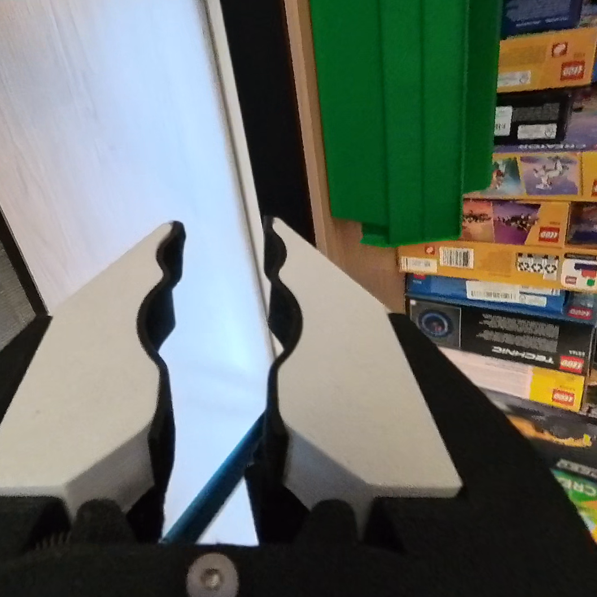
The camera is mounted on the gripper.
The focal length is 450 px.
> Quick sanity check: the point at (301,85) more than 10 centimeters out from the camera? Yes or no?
yes
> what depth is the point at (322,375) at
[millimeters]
approximately 83 millimeters
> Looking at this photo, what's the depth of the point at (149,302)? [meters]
approximately 0.09 meters
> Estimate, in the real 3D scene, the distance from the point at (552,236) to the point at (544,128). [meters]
approximately 0.10 meters
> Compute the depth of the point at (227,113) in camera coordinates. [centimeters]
approximately 108 centimeters
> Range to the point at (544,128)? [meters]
approximately 0.44 meters
